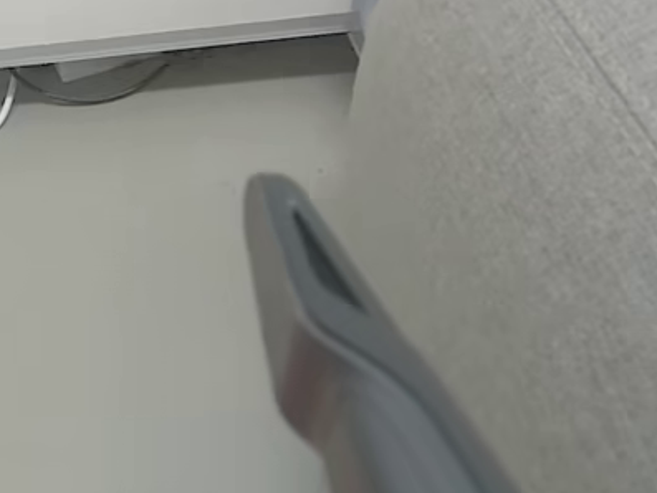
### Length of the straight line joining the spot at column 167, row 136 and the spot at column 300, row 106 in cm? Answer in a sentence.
The Euclidean distance from the spot at column 167, row 136 to the spot at column 300, row 106 measures 12.6 cm.

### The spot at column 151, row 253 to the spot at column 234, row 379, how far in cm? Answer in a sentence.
As the crow flies, the spot at column 151, row 253 to the spot at column 234, row 379 is 12.8 cm.

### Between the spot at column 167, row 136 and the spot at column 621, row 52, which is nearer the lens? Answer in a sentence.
Of the spot at column 621, row 52 and the spot at column 167, row 136, the one in front from the camera's view is the spot at column 621, row 52.

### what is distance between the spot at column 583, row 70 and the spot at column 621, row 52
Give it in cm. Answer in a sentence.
As the crow flies, the spot at column 583, row 70 to the spot at column 621, row 52 is 1.1 cm.

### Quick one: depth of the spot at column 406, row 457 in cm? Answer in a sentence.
From the lens, the spot at column 406, row 457 is about 7.4 cm away.

